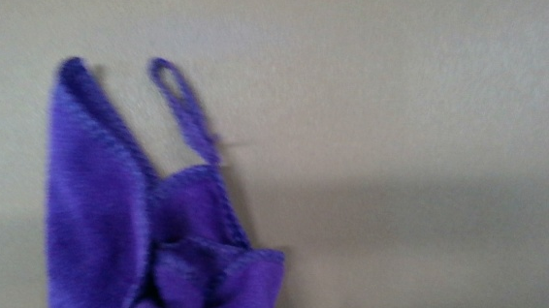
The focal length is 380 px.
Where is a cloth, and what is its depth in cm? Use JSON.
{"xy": [164, 292], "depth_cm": 12.2}
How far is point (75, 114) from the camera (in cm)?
14.2
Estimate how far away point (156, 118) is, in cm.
15.3
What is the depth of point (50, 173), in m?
0.147
